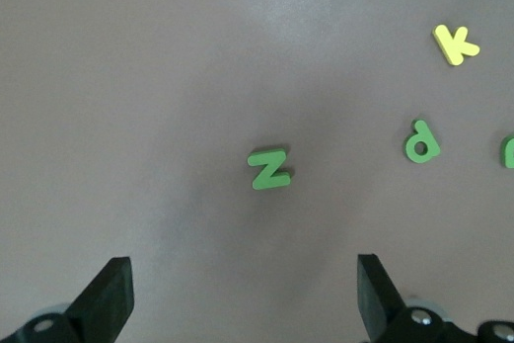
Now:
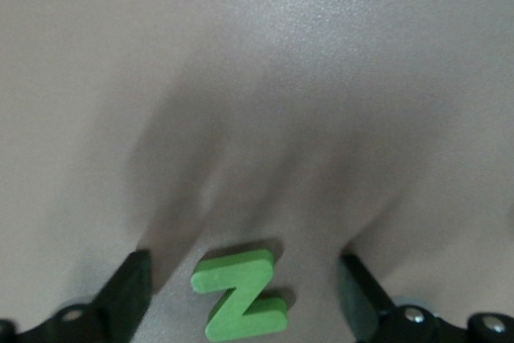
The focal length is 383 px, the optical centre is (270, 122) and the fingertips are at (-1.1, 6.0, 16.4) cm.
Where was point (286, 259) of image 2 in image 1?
[291, 153]
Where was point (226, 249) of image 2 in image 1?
[263, 147]
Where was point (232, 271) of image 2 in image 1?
[267, 156]
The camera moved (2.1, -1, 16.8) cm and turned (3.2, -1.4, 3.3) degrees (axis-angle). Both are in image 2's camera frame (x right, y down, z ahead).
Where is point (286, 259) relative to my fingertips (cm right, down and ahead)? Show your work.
In image 1: (291, 153)
Lens distortion: small
Without the rotation = (291, 153) rotated by (-3.2, 1.4, -3.3) degrees = (303, 173)
Shift in y = 173 - 259 = -86 px
Pixels from centre = 173 - 122 = 51 px
Depth = (focal length * move down - pixels from centre * move ahead) / shift = (383 * (-1) - 51 * 16.8) / (-86) = (-383 - 856.8) / (-86) = -1239.8 / (-86) = 14.4 cm
Right of the camera = (x - centre x) * depth / focal length = (286 - 270) * 14.4 / 383 = 0.6 cm
Down from the camera = (y - centre y) * depth / focal length = (259 - 122) * 14.4 / 383 = 5.2 cm
Offset = (right, down, depth) - fingertips = (0.6, 5.2, 14.4) - (-1.1, 6.0, 16.4) = (1.7, -0.8, -2.0) cm
If I closed now, would that point be between the fingertips? maybe
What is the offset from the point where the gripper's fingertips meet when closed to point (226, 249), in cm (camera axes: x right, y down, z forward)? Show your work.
In image 1: (263, 147)
Lens distortion: small
Without the rotation = (263, 147) rotated by (-3.2, 1.4, -3.3) degrees = (274, 169)
Shift in y = 169 - 249 = -80 px
Pixels from centre = 169 - 122 = 47 px
Depth = (focal length * move down - pixels from centre * move ahead) / shift = (383 * (-1) - 47 * 16.8) / (-80) = (-383 - 789.6) / (-80) = -1172.6 / (-80) = 14.7 cm
Right of the camera = (x - centre x) * depth / focal length = (226 - 270) * 14.7 / 383 = -1.7 cm
Down from the camera = (y - centre y) * depth / focal length = (249 - 122) * 14.7 / 383 = 4.9 cm
Offset = (right, down, depth) - fingertips = (-1.7, 4.9, 14.7) - (-1.1, 6.0, 16.4) = (-0.6, -1.1, -1.7) cm
If I closed now, would that point be between the fingertips? maybe
